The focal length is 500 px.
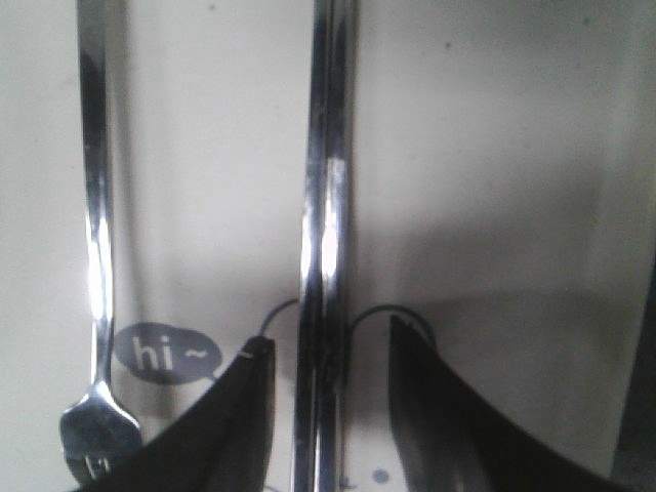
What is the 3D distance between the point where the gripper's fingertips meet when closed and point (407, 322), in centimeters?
2.3

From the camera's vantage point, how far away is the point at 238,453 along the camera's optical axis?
78 mm

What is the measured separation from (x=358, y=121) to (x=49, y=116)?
8.1 centimetres

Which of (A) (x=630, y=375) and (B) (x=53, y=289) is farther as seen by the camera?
(B) (x=53, y=289)

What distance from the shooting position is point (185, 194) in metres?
0.13

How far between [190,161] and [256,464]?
7.4 centimetres

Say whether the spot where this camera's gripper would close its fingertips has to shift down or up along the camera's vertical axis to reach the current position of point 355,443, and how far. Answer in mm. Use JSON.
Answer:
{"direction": "down", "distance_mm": 24}

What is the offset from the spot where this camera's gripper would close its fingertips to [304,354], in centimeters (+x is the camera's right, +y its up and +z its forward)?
(-0.8, 0.1, 1.6)

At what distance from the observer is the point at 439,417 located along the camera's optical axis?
0.259 ft

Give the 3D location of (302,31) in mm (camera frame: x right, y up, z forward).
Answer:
(-5, 47, 118)

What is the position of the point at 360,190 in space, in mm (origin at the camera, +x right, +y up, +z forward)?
(9, 11, 123)

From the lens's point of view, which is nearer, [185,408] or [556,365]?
[556,365]

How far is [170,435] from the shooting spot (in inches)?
2.97

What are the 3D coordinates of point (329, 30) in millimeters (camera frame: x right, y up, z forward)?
(1, 47, 116)

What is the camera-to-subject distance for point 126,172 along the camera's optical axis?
0.13 metres

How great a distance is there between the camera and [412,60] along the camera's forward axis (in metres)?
0.12

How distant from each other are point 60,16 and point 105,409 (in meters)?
0.10

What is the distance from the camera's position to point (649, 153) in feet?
0.35

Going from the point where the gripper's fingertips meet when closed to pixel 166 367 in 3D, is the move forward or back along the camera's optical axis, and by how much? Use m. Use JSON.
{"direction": "forward", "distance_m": 0.024}

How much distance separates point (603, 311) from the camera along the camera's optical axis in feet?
0.39

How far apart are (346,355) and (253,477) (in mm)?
47

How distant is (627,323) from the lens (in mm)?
118

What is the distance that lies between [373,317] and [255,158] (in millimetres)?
50

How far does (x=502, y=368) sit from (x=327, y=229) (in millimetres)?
55
